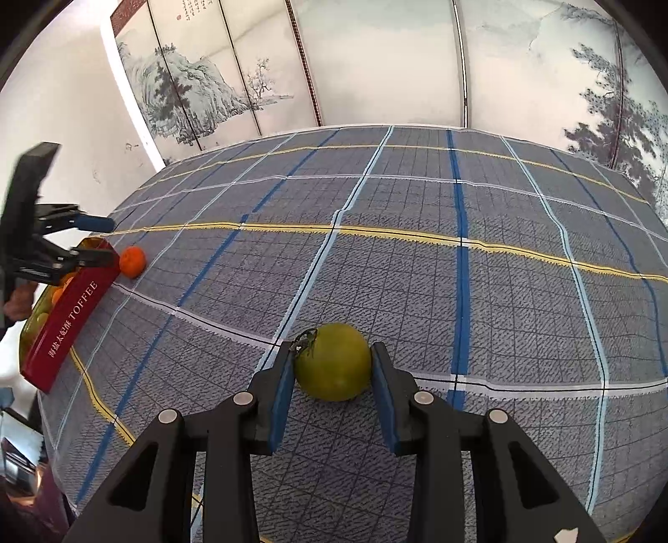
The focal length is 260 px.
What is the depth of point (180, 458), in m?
0.052
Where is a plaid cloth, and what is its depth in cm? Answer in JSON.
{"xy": [417, 271], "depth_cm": 16.7}
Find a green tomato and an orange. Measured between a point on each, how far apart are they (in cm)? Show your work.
Green tomato: pixel (332, 361), depth ≈ 10.2 cm
Orange: pixel (133, 262), depth ≈ 23.2 cm
Gap in the image plane ≈ 23.6 cm
Depth gap = 23.2 - 10.2 = 13.0 cm
Straight-line distance = √(gap in the image plane² + depth gap²) = √(23.6² + 13.0²) = 26.9 cm
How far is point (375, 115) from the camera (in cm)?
69.8
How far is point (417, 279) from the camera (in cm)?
16.3
